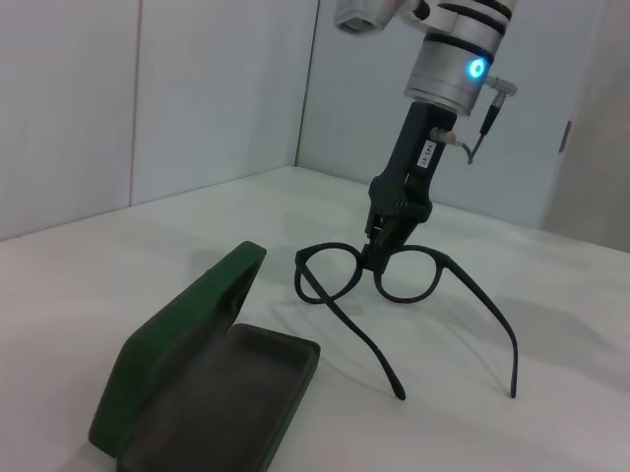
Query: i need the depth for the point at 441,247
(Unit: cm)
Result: 71 cm
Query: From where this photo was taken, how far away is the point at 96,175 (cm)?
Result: 60 cm
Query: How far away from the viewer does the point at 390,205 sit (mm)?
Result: 460 mm
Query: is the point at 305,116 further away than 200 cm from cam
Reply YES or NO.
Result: NO
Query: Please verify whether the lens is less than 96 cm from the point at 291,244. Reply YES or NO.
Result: YES
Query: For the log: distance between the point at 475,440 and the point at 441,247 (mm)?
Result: 366 mm
